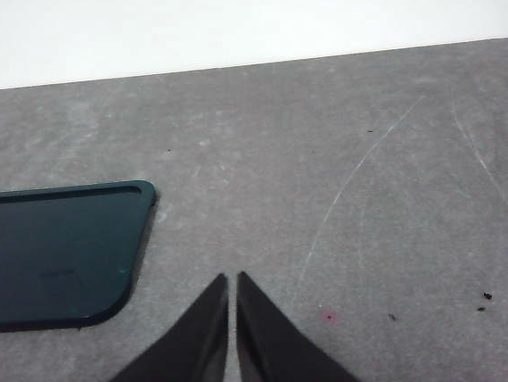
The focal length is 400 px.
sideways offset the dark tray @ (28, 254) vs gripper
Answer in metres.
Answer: I'd say 0.161 metres to the left.
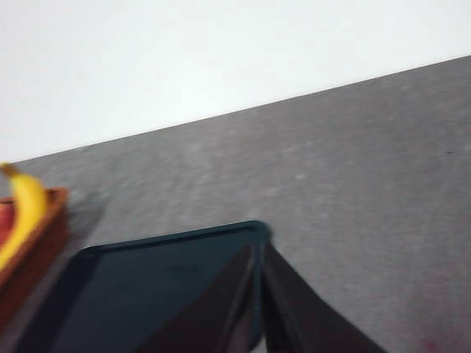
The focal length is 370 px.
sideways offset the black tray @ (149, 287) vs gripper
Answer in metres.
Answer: I'd say 0.115 metres to the left.
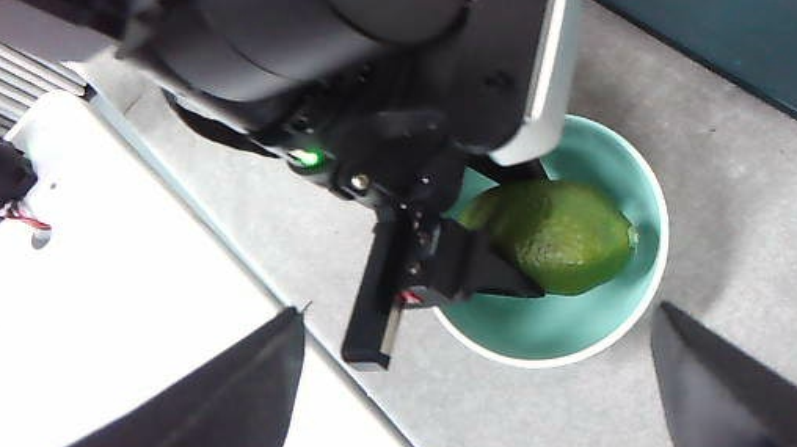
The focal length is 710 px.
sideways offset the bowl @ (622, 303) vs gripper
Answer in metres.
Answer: I'd say 0.066 metres to the right.
